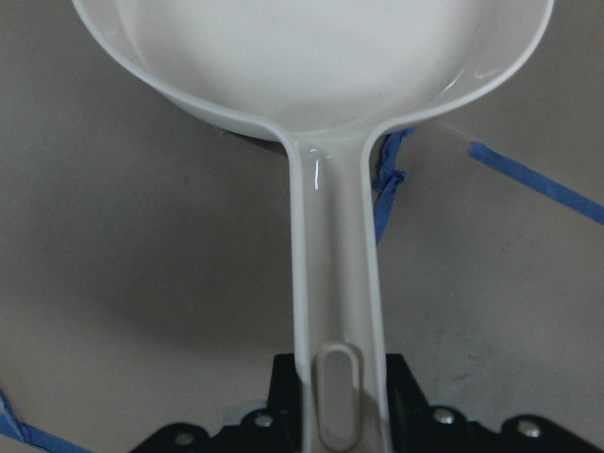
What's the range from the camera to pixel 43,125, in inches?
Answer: 9 in.
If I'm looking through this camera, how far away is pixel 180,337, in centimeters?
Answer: About 23 cm from the camera.
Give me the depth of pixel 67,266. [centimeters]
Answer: Roughly 23 cm from the viewpoint.
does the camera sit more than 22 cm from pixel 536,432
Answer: Nope
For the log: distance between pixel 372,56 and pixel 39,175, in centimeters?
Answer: approx 18 cm
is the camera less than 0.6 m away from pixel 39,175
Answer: Yep
